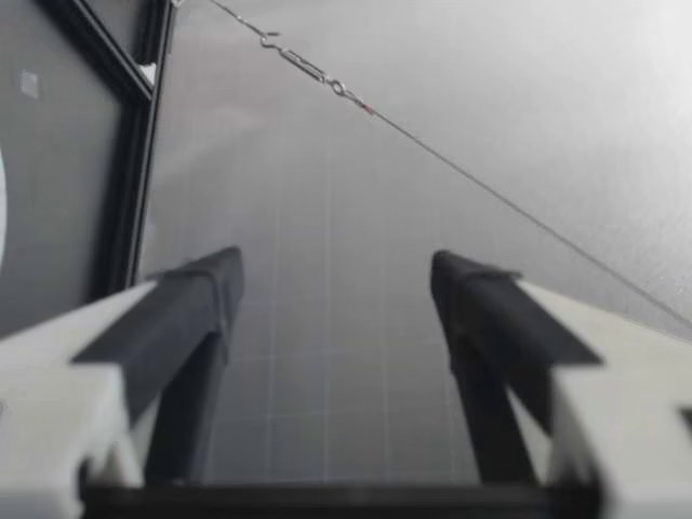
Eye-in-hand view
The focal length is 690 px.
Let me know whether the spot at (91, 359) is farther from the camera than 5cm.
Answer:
Yes.
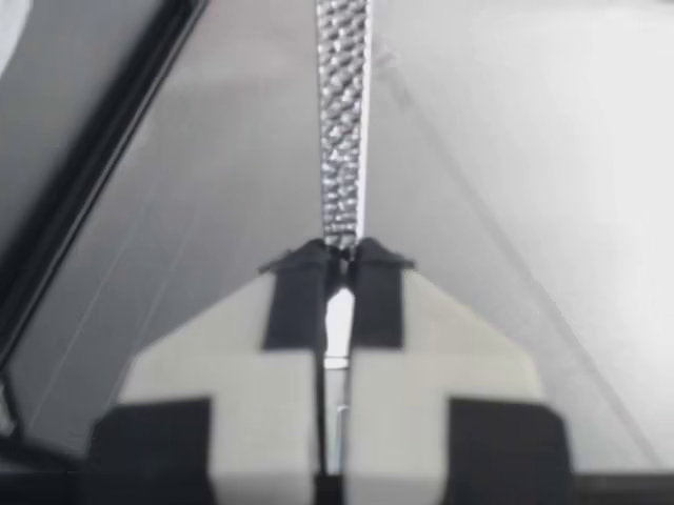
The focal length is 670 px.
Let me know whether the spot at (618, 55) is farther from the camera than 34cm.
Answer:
Yes.
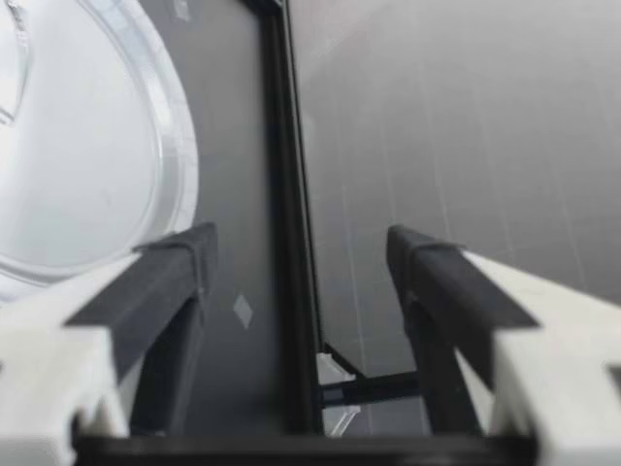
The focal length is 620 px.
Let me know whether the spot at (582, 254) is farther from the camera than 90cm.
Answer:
No.
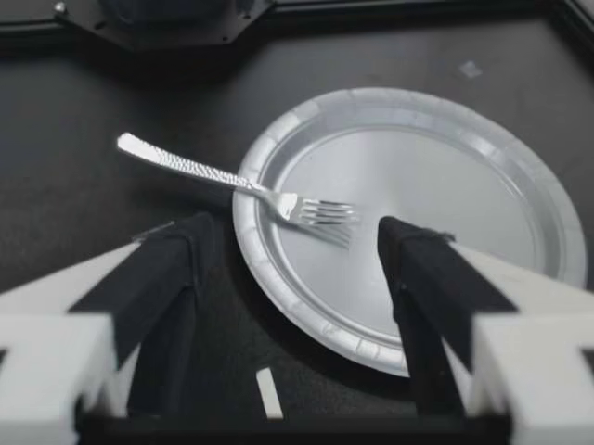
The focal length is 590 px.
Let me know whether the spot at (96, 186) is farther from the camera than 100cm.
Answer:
No.
